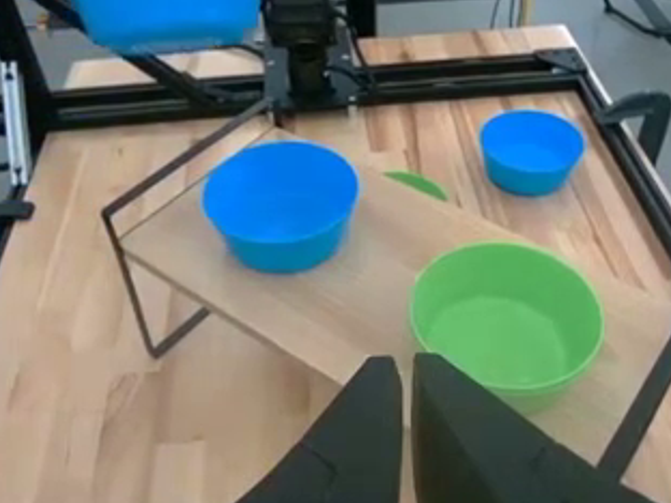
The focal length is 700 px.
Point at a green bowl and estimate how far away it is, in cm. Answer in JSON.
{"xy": [506, 314], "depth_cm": 47.5}
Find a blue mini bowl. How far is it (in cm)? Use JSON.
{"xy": [530, 138], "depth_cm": 83.6}
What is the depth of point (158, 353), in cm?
66.8
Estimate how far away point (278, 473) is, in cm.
6.7
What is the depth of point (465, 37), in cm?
106.2
